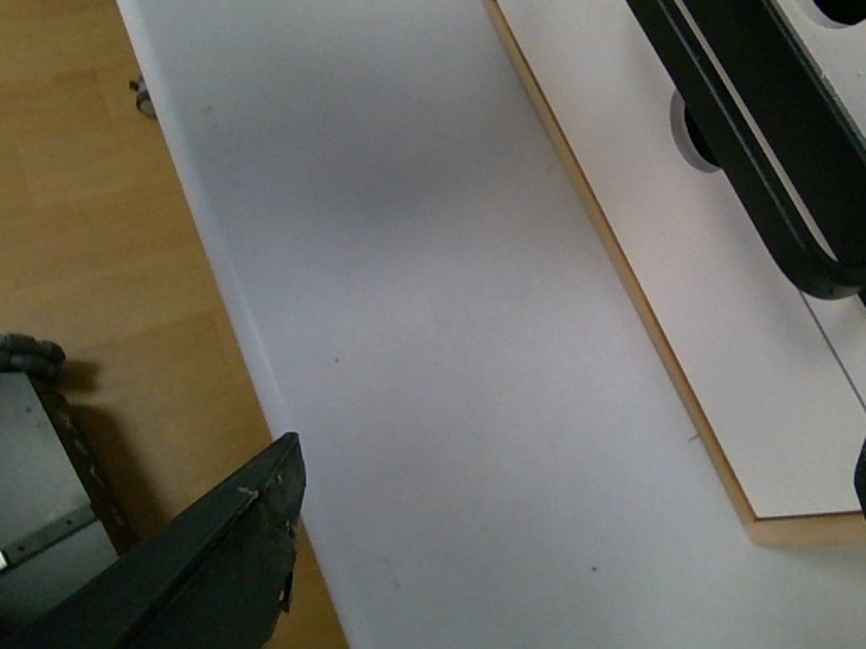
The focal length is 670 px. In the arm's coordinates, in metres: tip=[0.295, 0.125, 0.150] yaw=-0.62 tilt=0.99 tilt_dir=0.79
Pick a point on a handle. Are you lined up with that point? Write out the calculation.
Handle: at (765, 111)
Spot straight below the gripper: (401, 563)
Offset right in the image: about 0.089 m
Offset up in the image: about 0.130 m
Image right, in the arm's axes = (cos(yaw), sin(yaw)) = (cos(-0.62), sin(-0.62)) = (0.814, -0.581)
Image up, in the arm's axes = (-sin(yaw), cos(yaw)) = (0.581, 0.814)
Move = offset right * image right + offset up * image up = 0.089 * (0.814, -0.581) + 0.130 * (0.581, 0.814) = (0.148, 0.054) m
Target = tip + move = (0.295, 0.125) + (0.148, 0.054) = (0.443, 0.179) m
Length of the move = sqrt(0.148^2 + 0.054^2) = 0.158 m
Lined up (within 0.02 m)? 0.158 >= 0.02, so no
